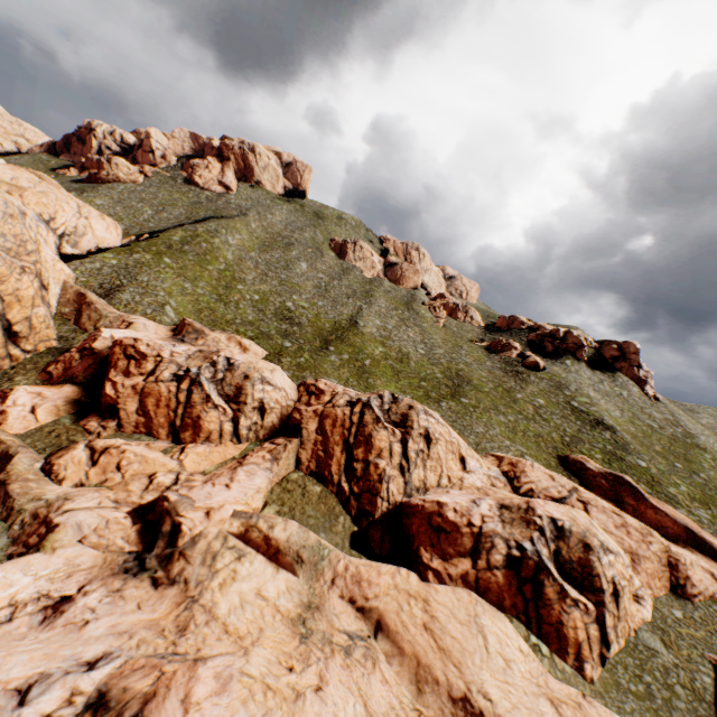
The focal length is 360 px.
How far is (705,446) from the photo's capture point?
5450 cm

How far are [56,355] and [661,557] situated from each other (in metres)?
59.7

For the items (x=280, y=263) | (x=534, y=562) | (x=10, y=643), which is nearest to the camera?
(x=10, y=643)

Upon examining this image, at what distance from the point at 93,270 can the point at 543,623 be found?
204 ft

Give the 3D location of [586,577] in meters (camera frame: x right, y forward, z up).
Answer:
(15.59, 24.52, -14.98)

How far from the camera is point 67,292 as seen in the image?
43.6 meters

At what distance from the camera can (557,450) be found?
151 ft

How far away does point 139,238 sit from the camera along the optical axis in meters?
62.3

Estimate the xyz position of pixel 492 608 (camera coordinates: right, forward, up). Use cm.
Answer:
(834, 2233, -1559)

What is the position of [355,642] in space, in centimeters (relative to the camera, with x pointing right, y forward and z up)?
(-15, 1898, -1504)

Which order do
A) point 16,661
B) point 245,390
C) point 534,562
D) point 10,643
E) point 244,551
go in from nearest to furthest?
point 16,661, point 10,643, point 244,551, point 534,562, point 245,390

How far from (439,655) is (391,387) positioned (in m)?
33.1

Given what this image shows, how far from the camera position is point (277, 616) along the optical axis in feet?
61.0

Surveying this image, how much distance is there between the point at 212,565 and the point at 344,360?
115 ft

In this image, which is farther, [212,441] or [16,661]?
[212,441]

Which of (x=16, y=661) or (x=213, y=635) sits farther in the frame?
(x=213, y=635)

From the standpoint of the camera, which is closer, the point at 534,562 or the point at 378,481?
the point at 534,562

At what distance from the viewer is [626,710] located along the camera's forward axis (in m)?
20.9

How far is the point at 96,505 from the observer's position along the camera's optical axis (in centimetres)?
2303

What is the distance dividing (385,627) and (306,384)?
23.3 meters

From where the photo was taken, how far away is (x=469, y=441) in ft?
139

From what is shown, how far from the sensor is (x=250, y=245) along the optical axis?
241 ft

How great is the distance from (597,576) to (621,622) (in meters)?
4.11
